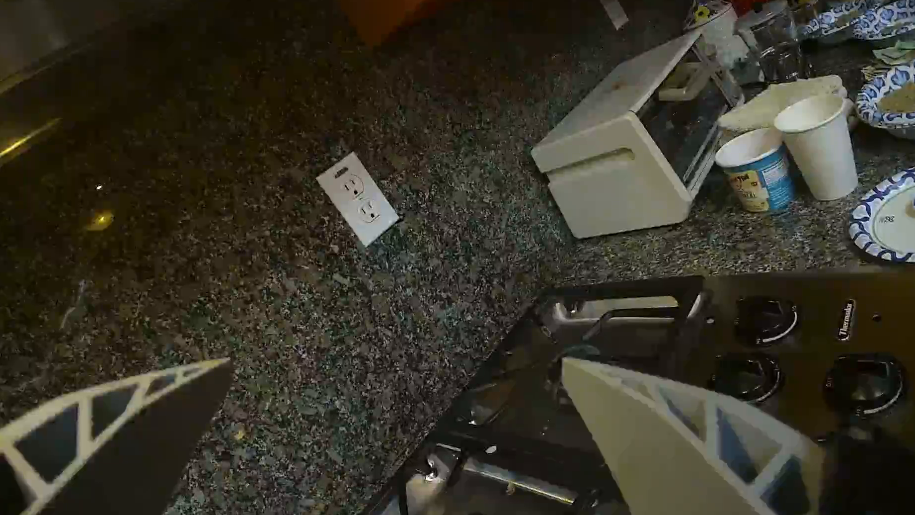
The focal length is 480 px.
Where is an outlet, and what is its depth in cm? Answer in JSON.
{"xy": [353, 191], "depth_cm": 64.8}
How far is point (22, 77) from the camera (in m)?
0.42
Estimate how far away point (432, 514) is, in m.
0.48
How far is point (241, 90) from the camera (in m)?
0.58
